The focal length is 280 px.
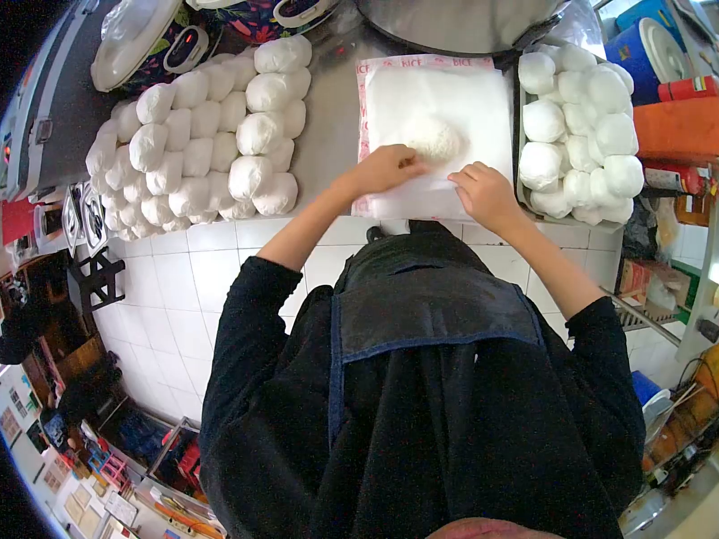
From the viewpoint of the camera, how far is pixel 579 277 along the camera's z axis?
32.2 centimetres

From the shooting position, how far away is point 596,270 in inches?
46.24

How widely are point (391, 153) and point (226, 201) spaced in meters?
0.294

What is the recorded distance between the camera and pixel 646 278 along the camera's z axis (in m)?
0.831

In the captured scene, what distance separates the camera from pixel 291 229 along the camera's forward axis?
35.3 cm

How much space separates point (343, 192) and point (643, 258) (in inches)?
65.00

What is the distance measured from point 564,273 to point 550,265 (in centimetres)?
2.8

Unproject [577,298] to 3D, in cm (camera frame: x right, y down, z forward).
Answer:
(32.6, 4.3, 32.0)

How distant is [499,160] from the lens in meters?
0.408

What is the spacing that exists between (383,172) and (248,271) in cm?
22.7

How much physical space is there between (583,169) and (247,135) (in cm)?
55.7

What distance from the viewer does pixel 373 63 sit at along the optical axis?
1.297 ft

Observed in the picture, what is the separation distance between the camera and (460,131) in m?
0.404

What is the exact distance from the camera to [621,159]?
255 millimetres

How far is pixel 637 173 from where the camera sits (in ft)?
0.814

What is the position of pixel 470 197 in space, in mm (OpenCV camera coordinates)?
(152, -101, 352)

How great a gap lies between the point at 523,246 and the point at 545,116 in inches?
9.39

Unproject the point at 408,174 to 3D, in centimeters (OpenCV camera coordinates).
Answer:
(7.1, -14.2, 39.0)
